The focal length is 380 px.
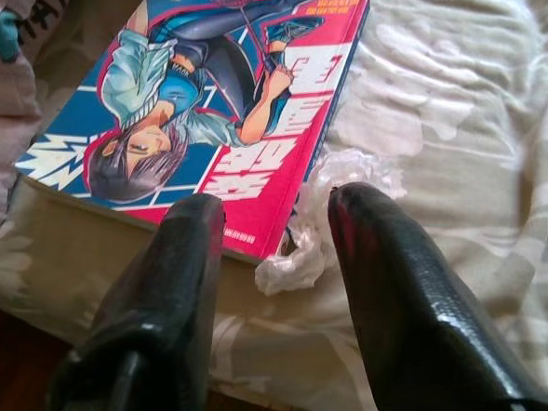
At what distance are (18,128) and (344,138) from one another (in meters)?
0.198

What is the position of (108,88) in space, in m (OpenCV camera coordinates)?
(-0.102, -0.071, 0.228)

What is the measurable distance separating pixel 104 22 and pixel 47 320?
230 mm

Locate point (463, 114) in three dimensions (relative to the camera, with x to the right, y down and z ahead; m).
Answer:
(0.118, -0.056, 0.232)

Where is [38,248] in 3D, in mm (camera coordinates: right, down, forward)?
(-142, 26, 224)

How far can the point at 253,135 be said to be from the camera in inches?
8.49

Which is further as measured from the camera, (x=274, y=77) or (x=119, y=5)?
(x=119, y=5)

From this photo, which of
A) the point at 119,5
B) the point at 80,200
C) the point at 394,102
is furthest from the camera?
the point at 119,5

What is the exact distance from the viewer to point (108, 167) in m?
0.205

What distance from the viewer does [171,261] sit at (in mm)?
63

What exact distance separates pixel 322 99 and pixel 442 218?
0.318 feet

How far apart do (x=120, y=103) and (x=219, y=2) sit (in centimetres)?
11.0

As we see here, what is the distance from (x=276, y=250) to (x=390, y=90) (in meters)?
0.135

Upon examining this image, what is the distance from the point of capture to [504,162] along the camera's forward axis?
215 mm

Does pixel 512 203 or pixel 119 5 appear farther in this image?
pixel 119 5

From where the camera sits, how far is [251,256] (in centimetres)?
18.1

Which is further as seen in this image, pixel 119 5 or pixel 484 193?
pixel 119 5

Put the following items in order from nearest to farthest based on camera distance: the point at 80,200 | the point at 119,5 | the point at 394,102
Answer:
the point at 80,200 < the point at 394,102 < the point at 119,5

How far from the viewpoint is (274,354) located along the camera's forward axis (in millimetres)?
194

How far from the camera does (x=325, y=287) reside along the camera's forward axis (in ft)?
0.604

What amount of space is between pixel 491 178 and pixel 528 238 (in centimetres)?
3.8

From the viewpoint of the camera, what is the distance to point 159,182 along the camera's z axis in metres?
0.201

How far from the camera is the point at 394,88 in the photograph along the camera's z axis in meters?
0.242
